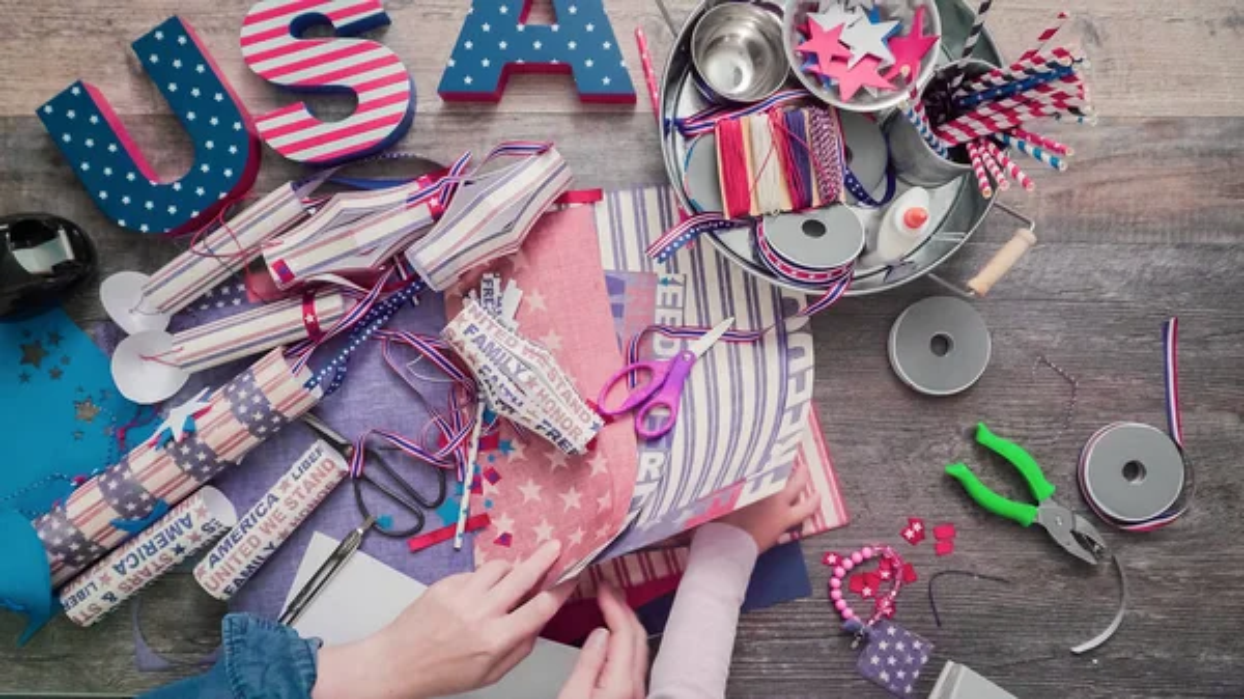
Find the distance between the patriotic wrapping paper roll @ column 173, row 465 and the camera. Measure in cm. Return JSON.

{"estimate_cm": 97.6}

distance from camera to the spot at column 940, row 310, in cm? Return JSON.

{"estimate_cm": 103.2}

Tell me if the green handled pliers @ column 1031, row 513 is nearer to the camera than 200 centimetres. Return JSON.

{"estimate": true}

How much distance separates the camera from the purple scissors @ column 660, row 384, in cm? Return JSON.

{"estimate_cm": 100.1}

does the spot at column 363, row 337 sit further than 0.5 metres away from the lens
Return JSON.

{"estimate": true}

